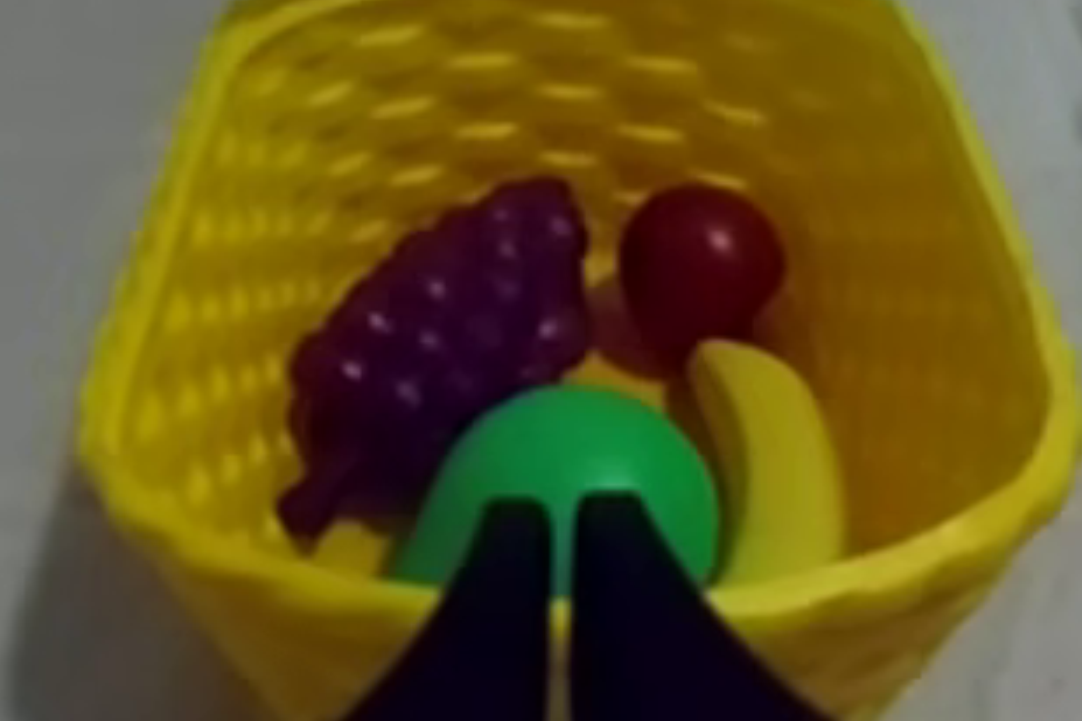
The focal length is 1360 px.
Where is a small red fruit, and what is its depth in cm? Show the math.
Location: (702, 260)
Opposite edges: (625, 308), (772, 227)
Apparent size = √((772 - 625)² + (308 - 227)²) = 168 px
Real size ≈ 4.9 cm
Depth = focal length × real size / apparent size = 1360 × 4.9 / 168 = 39.7 cm
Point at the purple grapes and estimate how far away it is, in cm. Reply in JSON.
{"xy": [449, 337], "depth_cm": 34.8}
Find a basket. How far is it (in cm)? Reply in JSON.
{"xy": [933, 596], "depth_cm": 21.8}
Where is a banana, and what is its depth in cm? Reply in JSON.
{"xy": [772, 467], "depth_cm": 32.7}
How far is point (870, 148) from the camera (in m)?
0.355
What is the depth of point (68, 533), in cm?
36.6
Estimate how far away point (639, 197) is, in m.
0.424
